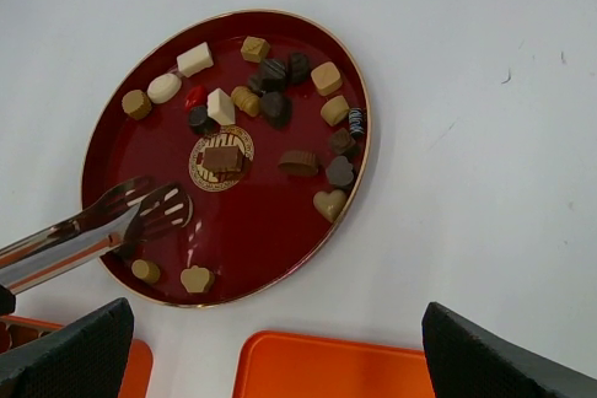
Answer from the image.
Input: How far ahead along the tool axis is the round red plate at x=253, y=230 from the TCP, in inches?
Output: The round red plate at x=253, y=230: 8.3 inches.
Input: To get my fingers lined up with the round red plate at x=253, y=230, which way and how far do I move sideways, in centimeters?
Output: I'd say 2.6 centimeters left.
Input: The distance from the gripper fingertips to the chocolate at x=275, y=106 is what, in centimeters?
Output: 32.8 centimeters in a straight line.
